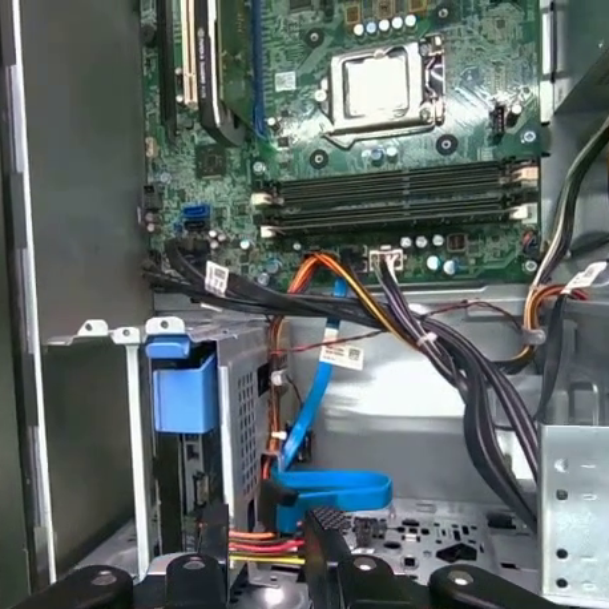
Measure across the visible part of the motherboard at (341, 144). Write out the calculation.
True span ≈ 24.4 cm
Edges: (145, 144), (541, 144)
Span in pixels = 541 − 145 = 396 px
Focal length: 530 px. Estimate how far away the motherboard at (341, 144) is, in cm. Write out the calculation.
Distance from the camera = focal length × true span / span in pixels = 530 × 24.4 / 396 = 32.7 cm
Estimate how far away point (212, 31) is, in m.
0.274
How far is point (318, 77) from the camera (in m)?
0.328
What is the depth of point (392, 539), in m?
0.312
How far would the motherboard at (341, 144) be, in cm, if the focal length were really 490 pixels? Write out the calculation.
Distance from the camera = focal length × true span / span in pixels = 490 × 24.4 / 396 = 30.2 cm
